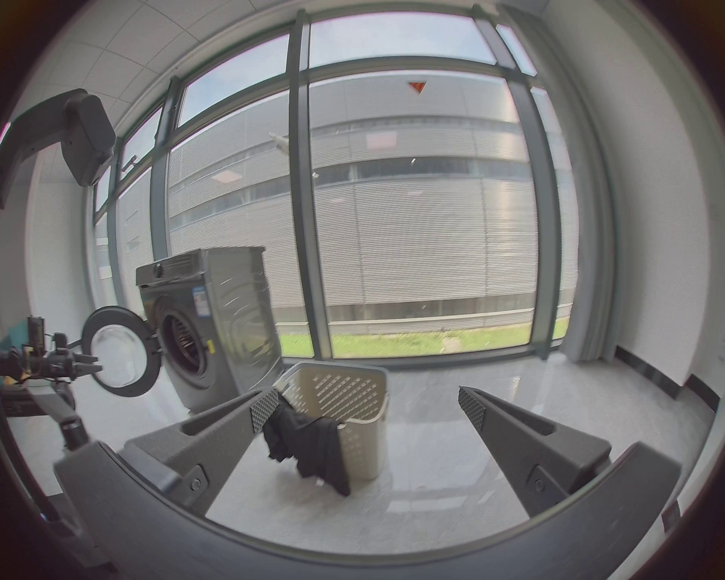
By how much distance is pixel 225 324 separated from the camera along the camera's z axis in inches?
24.89

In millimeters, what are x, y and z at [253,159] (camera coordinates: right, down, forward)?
(-761, -909, 1095)

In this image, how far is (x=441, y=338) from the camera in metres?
1.215

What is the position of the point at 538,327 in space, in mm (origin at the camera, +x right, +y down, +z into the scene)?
(1178, 250, 1035)

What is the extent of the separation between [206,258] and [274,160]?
35.96 inches

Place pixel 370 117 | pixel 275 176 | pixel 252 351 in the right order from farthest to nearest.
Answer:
pixel 275 176, pixel 370 117, pixel 252 351

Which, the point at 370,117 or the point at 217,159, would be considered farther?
the point at 217,159

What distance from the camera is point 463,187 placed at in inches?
38.62

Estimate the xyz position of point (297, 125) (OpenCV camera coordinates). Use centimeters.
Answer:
(-36.7, -92.5, 86.6)

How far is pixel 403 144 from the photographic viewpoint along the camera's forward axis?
0.960 m

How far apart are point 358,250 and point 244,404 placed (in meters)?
1.096

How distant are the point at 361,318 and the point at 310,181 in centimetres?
87.8

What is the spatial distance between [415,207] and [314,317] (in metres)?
0.850

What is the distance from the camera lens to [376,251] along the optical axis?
111.9 centimetres

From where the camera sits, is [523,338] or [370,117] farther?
[523,338]

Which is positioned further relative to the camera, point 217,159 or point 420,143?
point 217,159

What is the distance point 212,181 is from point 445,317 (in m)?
1.969

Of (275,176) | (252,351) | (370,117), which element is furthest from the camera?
(275,176)

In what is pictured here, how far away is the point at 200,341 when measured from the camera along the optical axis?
2.042 ft

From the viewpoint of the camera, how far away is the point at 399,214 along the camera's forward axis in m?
1.063

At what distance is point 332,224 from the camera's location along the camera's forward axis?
111.2 cm

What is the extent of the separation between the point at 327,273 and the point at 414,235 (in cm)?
55.7

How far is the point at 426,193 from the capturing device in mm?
1020
